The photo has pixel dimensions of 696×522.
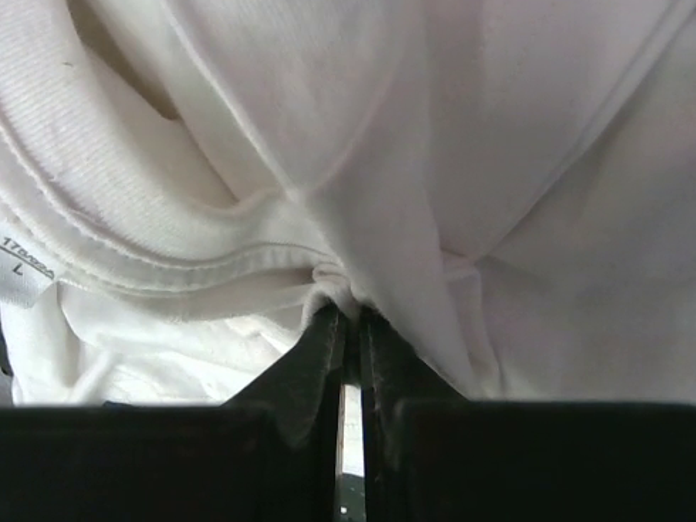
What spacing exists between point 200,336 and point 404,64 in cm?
12.9

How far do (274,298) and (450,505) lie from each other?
125 millimetres

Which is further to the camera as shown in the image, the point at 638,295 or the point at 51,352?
the point at 51,352

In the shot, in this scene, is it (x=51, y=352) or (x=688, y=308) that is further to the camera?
(x=51, y=352)

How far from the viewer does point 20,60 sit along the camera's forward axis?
113 mm

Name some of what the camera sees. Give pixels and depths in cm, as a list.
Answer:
- t-shirt (483,112): 9.7 cm

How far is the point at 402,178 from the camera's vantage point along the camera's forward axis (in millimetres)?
109

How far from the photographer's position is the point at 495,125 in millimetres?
97

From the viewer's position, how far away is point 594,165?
0.096m

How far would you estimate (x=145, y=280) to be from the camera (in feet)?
0.498

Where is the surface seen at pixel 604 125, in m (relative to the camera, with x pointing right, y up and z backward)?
(0.041, 0.022, -0.088)

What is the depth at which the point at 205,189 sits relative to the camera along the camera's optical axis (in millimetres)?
146

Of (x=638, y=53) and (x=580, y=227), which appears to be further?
(x=580, y=227)

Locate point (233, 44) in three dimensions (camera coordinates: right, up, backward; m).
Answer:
(-0.019, 0.037, -0.093)

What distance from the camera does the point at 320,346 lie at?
10.8cm

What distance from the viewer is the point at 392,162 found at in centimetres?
10.7

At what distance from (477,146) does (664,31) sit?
0.035 metres

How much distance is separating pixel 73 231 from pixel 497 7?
0.113 metres
